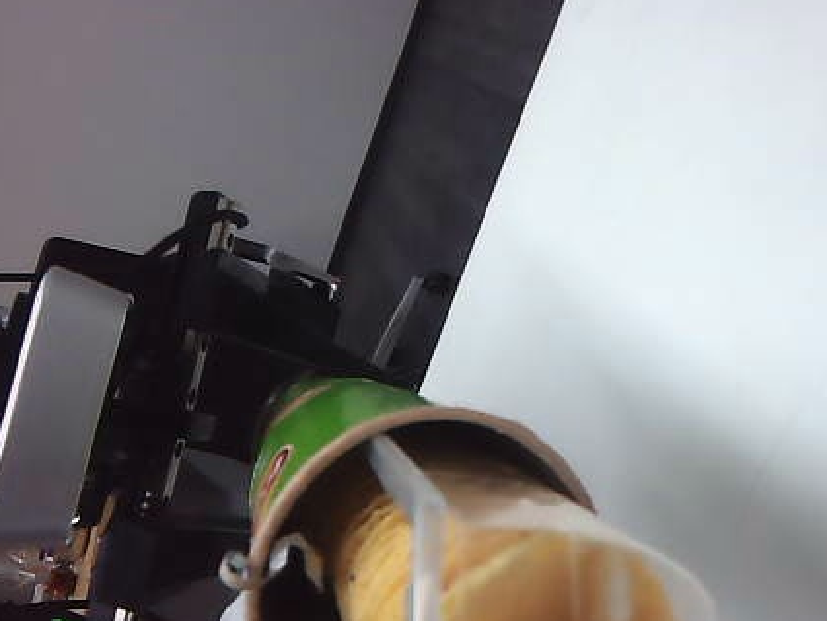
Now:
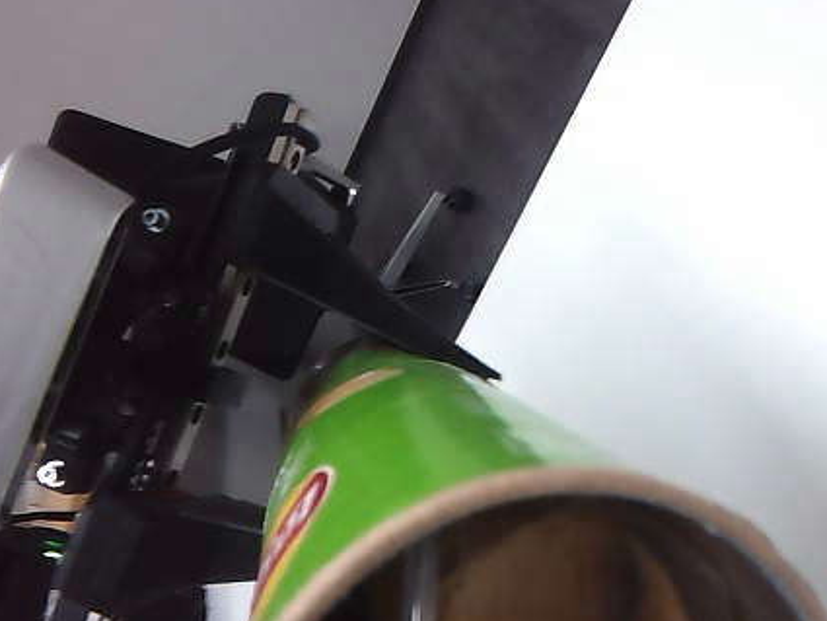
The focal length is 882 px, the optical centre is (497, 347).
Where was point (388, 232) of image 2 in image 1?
[372, 323]
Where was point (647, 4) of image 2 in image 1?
[550, 76]
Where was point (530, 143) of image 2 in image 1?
hidden
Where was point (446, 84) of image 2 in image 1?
[415, 177]
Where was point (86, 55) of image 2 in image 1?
[69, 186]
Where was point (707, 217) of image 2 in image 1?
[608, 244]
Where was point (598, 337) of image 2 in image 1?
[533, 362]
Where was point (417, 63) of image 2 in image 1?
[386, 161]
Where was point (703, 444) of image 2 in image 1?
[619, 433]
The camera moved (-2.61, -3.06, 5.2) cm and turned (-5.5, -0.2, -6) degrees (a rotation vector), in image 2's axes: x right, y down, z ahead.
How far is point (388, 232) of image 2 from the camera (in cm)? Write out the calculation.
Match in image 1: (372, 323)
Lens distortion: small
Corrected for the turn = (372, 323) rotated by (5.5, 0.2, 6) degrees = (382, 225)
Parallax in y = 225 - 232 = -7 px, too small to triangulate
Estimated depth ≈ 274.9 cm
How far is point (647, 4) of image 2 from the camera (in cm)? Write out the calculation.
Match in image 1: (550, 76)
Lens distortion: small
Corrected for the turn = (550, 76) rotated by (5.5, 0.2, 6) degrees = (589, -12)
Parallax in x = 589 - 647 = -58 px
Pixels from centre = 589 - 497 = 92 px
Depth = (focal length · move right - pixels from centre · move ahead) / parallax = (882 · (-2.61) - 92 · 5.2) / (-58) = (-2302.02 - 478.4) / (-58) = -2780.42 / (-58) = 47.9 cm
